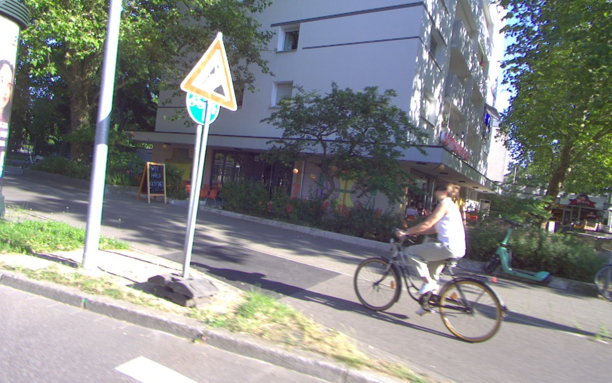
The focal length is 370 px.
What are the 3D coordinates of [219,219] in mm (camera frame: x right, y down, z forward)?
(-2626, 807, 11251)

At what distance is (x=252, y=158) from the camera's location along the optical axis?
19665mm

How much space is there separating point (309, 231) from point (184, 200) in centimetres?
627

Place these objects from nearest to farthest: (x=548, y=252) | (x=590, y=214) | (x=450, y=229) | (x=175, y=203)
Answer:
(x=450, y=229) → (x=548, y=252) → (x=175, y=203) → (x=590, y=214)

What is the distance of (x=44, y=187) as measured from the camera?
13709 mm

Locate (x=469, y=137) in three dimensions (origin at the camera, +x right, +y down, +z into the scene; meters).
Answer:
(12.50, -3.98, 28.51)

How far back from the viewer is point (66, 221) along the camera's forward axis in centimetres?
823

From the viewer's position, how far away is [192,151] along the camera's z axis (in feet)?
72.1

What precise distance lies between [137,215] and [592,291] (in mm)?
10550

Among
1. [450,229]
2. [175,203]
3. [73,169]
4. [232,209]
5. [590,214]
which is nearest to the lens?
[450,229]

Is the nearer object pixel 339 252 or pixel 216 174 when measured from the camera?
pixel 339 252

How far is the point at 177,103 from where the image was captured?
2288 cm

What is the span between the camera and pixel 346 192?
16.5 m

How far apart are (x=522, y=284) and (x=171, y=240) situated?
276 inches

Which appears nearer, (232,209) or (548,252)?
(548,252)

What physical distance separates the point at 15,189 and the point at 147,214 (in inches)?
226

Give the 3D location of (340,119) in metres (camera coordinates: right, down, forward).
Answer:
(0.91, -1.88, 10.05)

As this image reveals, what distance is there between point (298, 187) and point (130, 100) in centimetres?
2051

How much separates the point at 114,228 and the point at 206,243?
217cm

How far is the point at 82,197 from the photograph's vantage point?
495 inches

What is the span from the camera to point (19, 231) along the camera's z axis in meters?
6.28

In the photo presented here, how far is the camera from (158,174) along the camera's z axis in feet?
43.6

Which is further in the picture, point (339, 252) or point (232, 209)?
point (232, 209)
